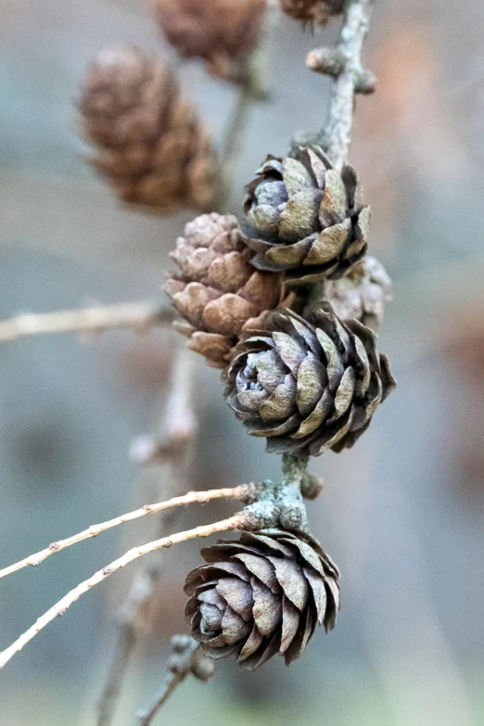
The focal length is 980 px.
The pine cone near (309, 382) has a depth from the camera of 15.7 centimeters.
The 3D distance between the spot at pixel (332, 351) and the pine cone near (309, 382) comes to 0.6 centimeters.
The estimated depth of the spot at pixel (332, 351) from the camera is 15.9 centimeters.
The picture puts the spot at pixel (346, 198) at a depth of 16.5 centimeters.
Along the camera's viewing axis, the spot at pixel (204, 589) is 15.7 centimeters out.
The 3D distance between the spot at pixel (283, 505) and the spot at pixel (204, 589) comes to 1.9 centimeters.
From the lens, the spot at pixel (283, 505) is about 16.3 centimeters away.
